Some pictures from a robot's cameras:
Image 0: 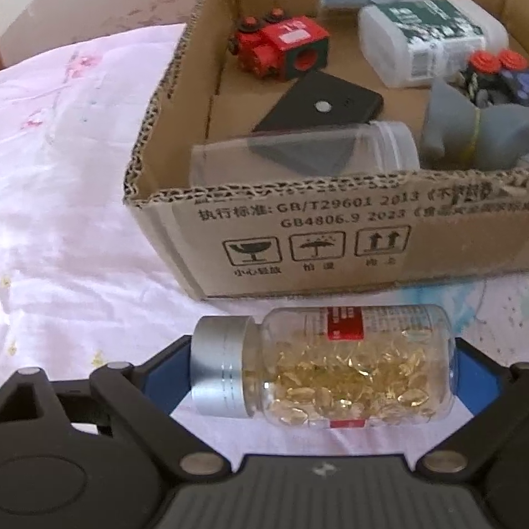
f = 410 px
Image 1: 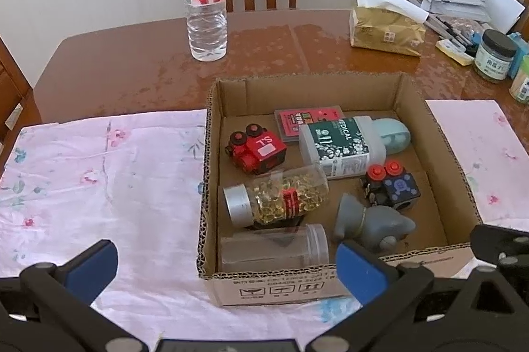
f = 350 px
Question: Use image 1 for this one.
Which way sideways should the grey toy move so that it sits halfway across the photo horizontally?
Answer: left

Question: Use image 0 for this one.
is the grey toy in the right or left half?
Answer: right

